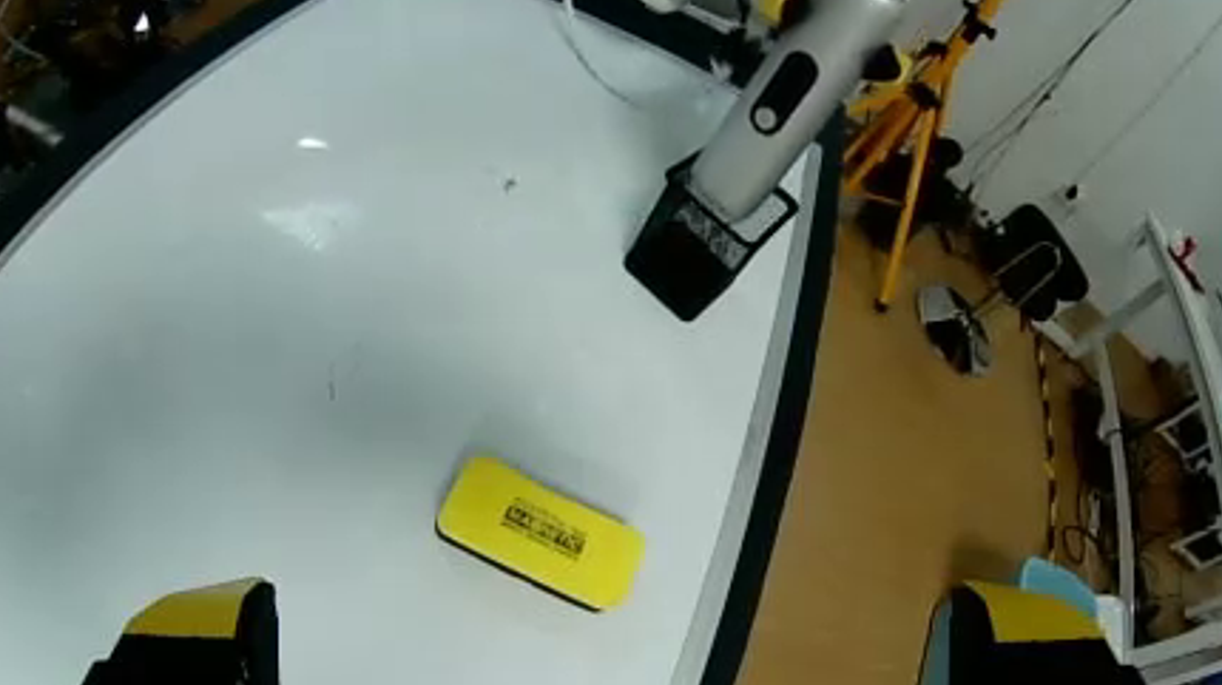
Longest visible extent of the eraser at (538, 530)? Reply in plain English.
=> It measures roughly 11.2 centimetres.
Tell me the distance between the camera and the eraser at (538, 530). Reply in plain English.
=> Maybe 30.7 centimetres.
